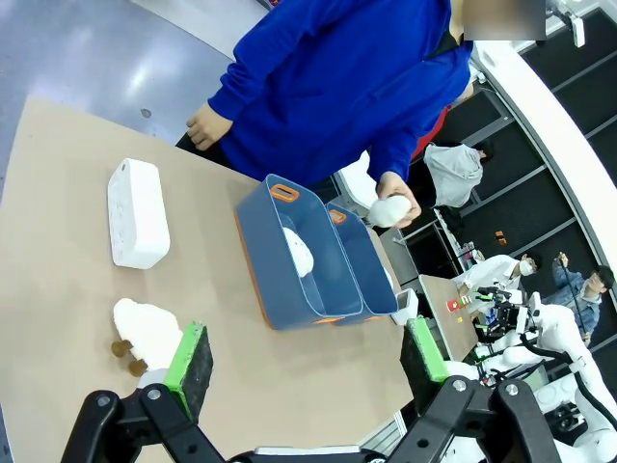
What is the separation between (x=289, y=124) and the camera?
2.419ft

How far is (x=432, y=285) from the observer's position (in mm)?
2223

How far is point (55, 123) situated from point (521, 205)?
4.622 m

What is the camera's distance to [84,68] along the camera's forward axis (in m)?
1.671

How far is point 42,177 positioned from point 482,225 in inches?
181.24

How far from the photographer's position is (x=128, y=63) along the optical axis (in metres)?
2.043

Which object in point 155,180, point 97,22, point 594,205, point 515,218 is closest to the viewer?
point 155,180

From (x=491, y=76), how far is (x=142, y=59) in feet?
14.723

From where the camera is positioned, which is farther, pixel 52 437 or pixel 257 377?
pixel 257 377

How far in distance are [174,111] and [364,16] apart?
210.8 cm

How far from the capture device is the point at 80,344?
0.310 metres

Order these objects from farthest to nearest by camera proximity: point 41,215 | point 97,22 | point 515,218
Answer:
point 515,218 > point 97,22 > point 41,215

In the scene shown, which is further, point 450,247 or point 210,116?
point 450,247

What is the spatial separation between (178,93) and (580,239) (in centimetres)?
453.3

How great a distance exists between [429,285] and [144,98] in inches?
90.71

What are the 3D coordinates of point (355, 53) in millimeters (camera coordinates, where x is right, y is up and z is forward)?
(79, 389, 615)

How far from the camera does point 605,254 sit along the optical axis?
3042 millimetres

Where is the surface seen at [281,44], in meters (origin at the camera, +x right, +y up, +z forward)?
(-0.066, 0.391, 0.585)

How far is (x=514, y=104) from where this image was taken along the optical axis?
3944mm

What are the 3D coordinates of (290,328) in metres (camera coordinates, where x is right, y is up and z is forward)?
(-0.042, -0.133, 0.577)

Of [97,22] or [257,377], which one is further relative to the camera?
[97,22]

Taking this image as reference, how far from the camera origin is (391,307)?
2.712 ft

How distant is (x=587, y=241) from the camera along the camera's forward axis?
3.300 metres
